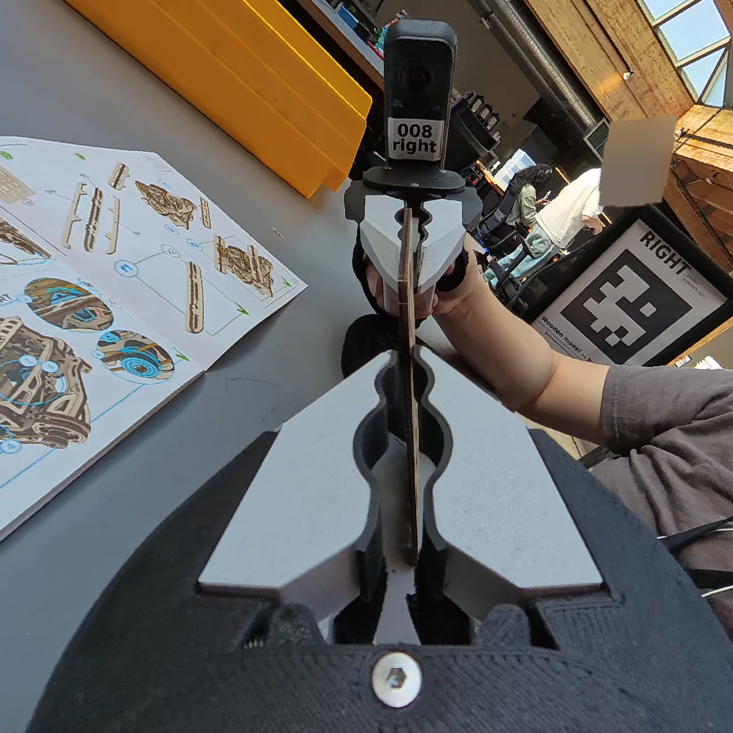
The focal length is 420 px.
Q: Is the white sticker located at (413,137) further back in the scene than the open instruction booklet located at (74,296)? Yes or no?
A: Yes
Q: How far from the camera would you say the spot at pixel (89,325) is, in inches?
A: The depth is 7.4 in.
Q: Who is nearer to the camera, the framed black-and-white marker sign located at (628,302) or the spot at pixel (424,156)?
A: The closer one is the spot at pixel (424,156).
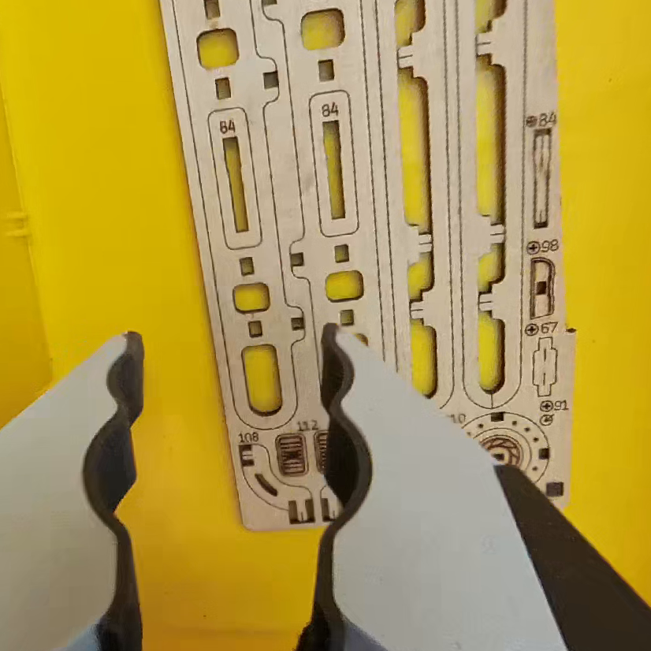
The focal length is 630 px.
Q: Is the spot at pixel (13,515) further back in the scene than the thin wooden parts sheet located at (360,161)? Yes or no?
A: No
Q: How far from the camera would you say the spot at pixel (184,634) is, in inches?
A: The depth is 7.4 in.
Q: Who is nearer to the camera, the spot at pixel (352,466) or the spot at pixel (316,357)?
A: The closer one is the spot at pixel (352,466).
